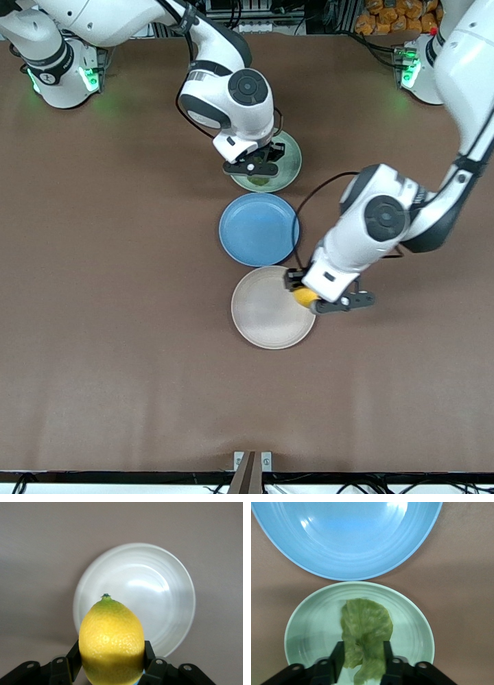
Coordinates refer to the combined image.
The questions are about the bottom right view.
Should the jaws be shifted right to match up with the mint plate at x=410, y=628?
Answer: Yes
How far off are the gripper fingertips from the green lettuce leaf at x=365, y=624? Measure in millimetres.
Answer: 32 millimetres
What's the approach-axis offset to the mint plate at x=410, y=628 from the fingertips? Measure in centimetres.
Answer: 3.6 centimetres
